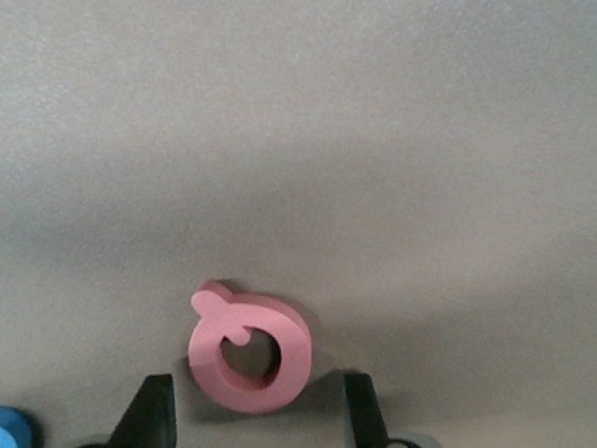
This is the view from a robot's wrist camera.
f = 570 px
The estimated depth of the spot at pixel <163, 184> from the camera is 15 centimeters.
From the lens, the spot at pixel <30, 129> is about 15 centimeters away.
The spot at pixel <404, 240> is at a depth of 15 centimeters.
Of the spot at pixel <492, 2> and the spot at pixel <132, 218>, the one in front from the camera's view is the spot at pixel <492, 2>.
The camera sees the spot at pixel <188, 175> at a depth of 15 centimeters.
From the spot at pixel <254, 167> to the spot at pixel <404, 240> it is 4 centimeters.
